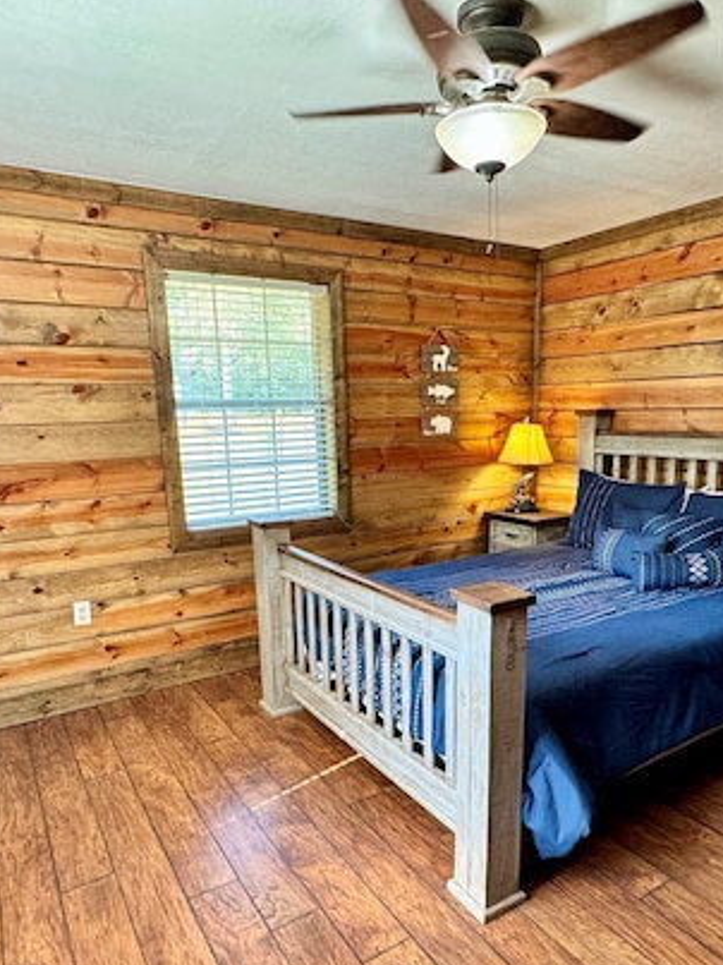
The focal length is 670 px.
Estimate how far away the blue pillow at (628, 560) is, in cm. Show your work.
Opposite edges: (605, 528), (660, 554)
Physical size ≈ 28.2 cm
Size in pixels = √((660 - 605)² + (554 - 528)²) = 61 px
Depth = focal length × physical size / size in pixels = 670 × 28.2 / 61 = 309.7 cm
